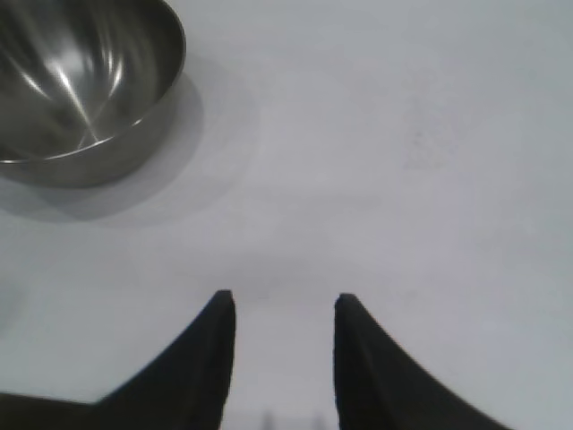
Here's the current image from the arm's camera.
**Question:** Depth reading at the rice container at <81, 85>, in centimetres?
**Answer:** Approximately 39.6 cm.

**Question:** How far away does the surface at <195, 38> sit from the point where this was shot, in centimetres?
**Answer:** Approximately 43.7 cm.

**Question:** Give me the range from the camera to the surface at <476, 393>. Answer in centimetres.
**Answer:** Approximately 26.6 cm.

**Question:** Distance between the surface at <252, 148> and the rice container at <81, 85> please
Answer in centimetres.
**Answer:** Approximately 16.1 cm.

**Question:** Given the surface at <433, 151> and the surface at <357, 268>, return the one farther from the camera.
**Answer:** The surface at <433, 151>.

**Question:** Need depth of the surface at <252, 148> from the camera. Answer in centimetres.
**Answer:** Approximately 36.5 cm.

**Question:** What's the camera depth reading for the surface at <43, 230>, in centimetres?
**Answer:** Approximately 32.9 cm.

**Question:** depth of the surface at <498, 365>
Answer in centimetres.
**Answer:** Approximately 27.4 cm.

